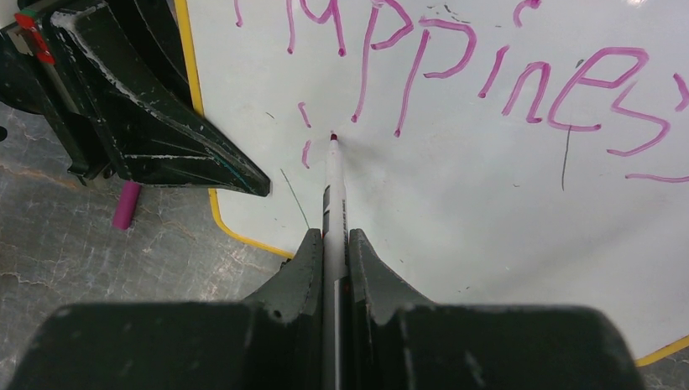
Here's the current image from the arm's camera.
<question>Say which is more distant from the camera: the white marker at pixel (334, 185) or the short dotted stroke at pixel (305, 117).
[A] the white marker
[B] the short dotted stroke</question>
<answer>[B] the short dotted stroke</answer>
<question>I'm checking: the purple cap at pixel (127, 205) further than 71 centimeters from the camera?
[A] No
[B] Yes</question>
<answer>[A] No</answer>
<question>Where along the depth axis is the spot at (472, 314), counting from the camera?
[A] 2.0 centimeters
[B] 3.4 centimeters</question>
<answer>[B] 3.4 centimeters</answer>
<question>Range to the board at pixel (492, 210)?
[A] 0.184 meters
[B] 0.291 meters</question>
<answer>[A] 0.184 meters</answer>
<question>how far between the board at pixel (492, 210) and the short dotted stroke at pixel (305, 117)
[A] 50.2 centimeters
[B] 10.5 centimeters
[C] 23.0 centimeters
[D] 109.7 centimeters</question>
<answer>[B] 10.5 centimeters</answer>
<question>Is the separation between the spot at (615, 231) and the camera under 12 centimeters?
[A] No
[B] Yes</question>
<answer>[A] No</answer>
